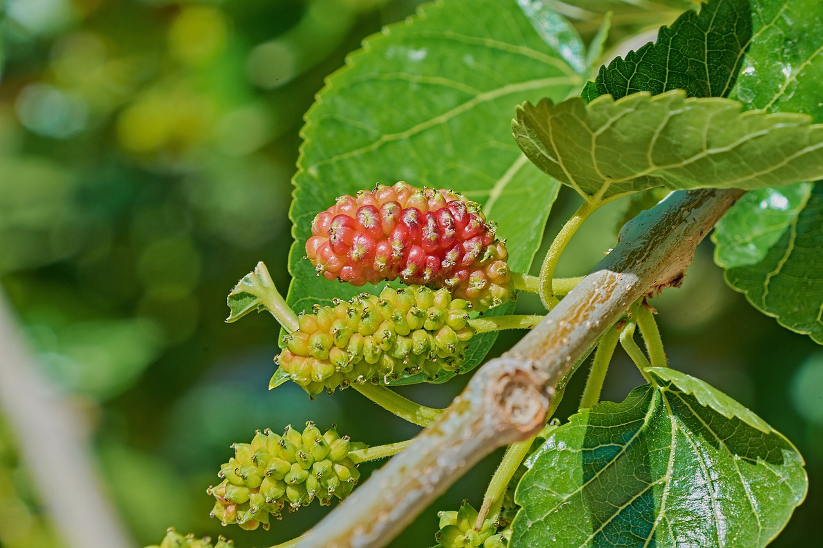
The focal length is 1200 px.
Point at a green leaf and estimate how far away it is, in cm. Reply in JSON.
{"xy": [661, 475], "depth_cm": 13.7}
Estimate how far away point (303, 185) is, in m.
0.162
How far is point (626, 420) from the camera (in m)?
0.139
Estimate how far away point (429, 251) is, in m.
0.130
